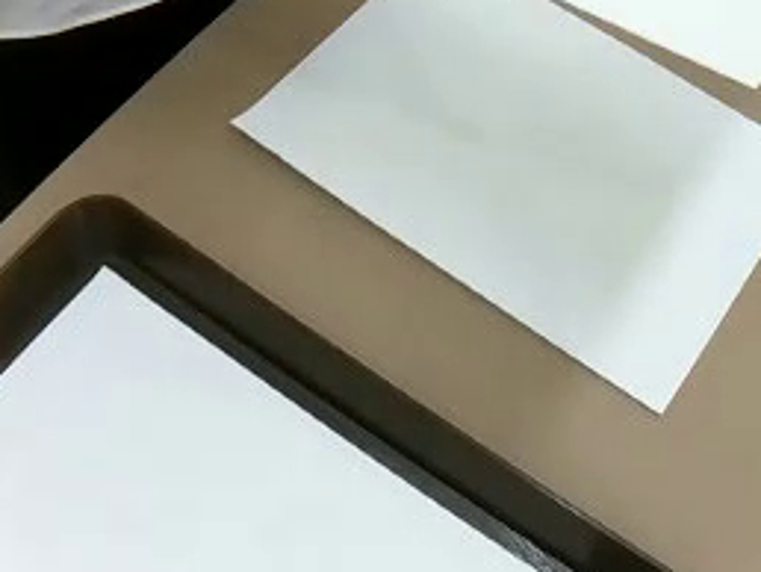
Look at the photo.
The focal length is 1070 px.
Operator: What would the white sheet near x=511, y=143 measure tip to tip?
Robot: ~29.1 centimetres
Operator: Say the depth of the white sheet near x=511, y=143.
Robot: ~63.1 centimetres
